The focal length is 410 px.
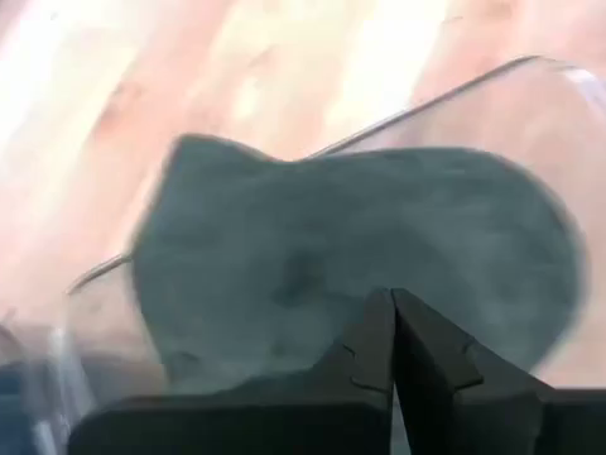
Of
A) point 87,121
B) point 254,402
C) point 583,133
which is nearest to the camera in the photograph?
point 254,402

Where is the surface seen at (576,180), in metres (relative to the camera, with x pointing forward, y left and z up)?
(0.248, -0.178, 0.031)

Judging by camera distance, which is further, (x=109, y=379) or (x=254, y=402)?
(x=109, y=379)

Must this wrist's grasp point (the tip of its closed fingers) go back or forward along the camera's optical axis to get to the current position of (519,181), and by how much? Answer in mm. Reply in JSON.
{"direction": "forward", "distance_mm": 144}

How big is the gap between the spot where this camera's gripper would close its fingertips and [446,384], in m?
0.050

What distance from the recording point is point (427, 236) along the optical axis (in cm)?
25.1

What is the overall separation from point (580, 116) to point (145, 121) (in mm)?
291

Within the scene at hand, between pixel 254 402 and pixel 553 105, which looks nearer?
pixel 254 402

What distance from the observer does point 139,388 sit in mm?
253

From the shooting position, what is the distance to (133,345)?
0.260m

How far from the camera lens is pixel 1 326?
0.873ft

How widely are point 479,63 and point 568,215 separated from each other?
0.119 m

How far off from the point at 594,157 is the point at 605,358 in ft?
0.420

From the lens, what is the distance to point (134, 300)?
263 mm

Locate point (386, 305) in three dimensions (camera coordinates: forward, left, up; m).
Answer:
(0.091, -0.019, -0.018)

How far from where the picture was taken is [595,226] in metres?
0.241

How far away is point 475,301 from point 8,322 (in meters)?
0.286

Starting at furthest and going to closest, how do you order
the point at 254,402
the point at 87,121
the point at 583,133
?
the point at 87,121, the point at 583,133, the point at 254,402

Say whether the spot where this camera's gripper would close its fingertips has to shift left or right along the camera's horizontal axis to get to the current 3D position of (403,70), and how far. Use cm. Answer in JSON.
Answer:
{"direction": "right", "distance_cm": 4.7}

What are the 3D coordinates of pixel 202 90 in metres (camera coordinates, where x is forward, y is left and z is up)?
(0.285, 0.067, 0.093)

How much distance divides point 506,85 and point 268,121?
0.164 m

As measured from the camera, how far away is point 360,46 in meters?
0.281

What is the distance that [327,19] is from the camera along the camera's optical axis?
0.943 feet

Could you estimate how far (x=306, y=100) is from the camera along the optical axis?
0.908 ft

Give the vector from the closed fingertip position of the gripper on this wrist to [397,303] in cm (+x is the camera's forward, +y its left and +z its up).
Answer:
(-1.6, 0.0, 0.3)

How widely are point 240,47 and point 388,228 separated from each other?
6.36 inches
